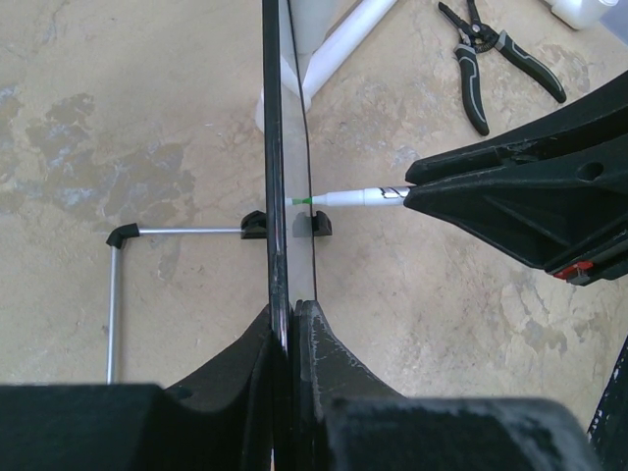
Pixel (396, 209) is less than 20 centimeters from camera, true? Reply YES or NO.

NO

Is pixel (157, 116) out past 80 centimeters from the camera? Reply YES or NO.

NO

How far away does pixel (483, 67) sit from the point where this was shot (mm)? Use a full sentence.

Pixel (483, 67) has a depth from the camera of 457 millimeters.

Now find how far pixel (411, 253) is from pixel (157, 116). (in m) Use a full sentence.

The actual distance between pixel (157, 116) and pixel (411, 253) is close to 0.249 meters.

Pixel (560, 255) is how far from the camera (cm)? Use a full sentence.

In camera coordinates, pixel (560, 255) has a depth of 20.2 centimeters.

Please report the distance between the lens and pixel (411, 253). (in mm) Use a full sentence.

The estimated depth of pixel (411, 253) from the camera is 376 millimeters.

